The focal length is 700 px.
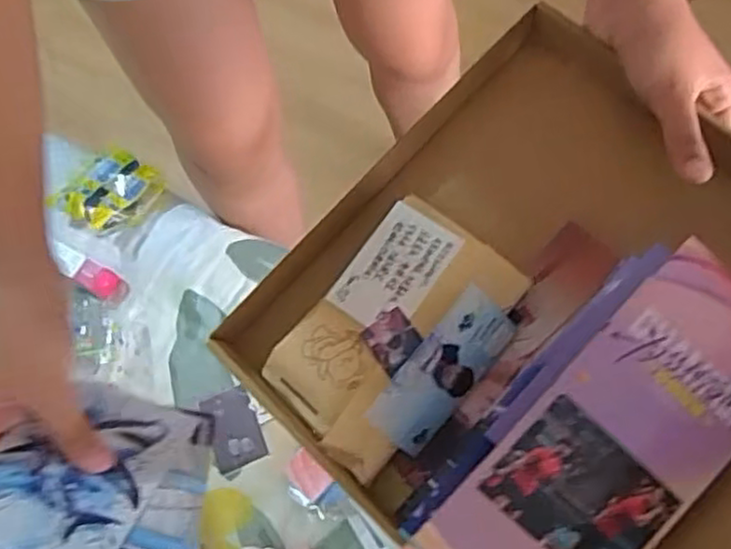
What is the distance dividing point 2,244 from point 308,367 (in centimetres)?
18.3

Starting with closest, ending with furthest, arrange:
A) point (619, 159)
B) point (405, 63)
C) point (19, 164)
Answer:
point (19, 164)
point (619, 159)
point (405, 63)

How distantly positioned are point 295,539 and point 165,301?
1.014 ft

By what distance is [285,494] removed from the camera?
0.744 meters

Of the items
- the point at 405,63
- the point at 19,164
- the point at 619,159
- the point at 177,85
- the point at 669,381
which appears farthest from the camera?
the point at 405,63

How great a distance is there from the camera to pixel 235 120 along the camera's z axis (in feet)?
2.284

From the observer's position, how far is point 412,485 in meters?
0.423

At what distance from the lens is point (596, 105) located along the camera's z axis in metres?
0.458

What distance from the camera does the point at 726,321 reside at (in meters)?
0.333

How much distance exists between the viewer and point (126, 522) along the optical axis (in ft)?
1.265

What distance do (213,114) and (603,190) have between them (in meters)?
0.399

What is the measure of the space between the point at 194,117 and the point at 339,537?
0.443 m

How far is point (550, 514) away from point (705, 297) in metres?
0.130

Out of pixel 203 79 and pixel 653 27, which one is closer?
pixel 653 27

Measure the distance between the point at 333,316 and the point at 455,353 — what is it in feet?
0.256

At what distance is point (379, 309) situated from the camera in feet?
1.401

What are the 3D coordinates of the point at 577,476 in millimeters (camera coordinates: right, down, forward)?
(104, 99, 338)

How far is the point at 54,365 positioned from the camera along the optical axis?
0.389 meters

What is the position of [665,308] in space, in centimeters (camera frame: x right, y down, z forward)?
(14.4, 1.6, 33.0)

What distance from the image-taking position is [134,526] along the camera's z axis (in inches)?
15.17

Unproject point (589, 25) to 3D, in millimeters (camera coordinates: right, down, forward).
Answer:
(141, -156, 432)

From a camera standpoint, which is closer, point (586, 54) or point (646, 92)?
point (646, 92)

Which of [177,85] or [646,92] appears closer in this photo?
[646,92]
